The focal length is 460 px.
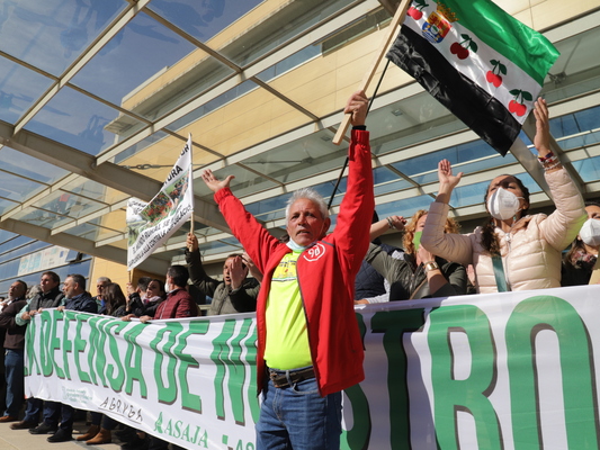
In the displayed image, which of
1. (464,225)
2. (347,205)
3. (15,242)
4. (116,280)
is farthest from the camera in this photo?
(15,242)

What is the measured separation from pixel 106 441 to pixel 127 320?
55.7 inches

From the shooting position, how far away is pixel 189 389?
3357 mm

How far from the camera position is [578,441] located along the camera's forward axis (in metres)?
1.71

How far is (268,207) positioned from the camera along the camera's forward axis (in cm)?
1197

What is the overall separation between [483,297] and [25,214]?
1490 centimetres

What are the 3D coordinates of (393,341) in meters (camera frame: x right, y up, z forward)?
(0.47, -0.58, 2.32)

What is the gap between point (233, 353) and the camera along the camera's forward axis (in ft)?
10.1

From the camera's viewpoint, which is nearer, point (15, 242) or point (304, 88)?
point (304, 88)

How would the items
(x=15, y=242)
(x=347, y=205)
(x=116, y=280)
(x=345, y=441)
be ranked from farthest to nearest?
(x=15, y=242)
(x=116, y=280)
(x=345, y=441)
(x=347, y=205)

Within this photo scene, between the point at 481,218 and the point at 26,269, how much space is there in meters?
27.8

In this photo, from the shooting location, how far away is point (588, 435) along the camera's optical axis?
169 centimetres

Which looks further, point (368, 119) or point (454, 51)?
point (368, 119)

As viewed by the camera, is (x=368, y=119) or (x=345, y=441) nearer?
(x=345, y=441)

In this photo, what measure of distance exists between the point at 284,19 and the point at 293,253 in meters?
4.89

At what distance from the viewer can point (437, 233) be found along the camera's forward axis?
94.1 inches

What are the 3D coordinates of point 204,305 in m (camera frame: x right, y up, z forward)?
(-2.63, -2.22, 12.83)

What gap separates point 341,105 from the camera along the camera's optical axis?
7.37 meters

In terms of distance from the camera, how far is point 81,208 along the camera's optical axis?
1330cm

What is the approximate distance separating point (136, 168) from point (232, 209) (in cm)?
859

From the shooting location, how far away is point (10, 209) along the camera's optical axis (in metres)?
13.9

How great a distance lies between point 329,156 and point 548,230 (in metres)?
7.23

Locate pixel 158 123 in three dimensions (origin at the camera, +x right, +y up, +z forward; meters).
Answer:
(-2.53, 1.82, 8.33)
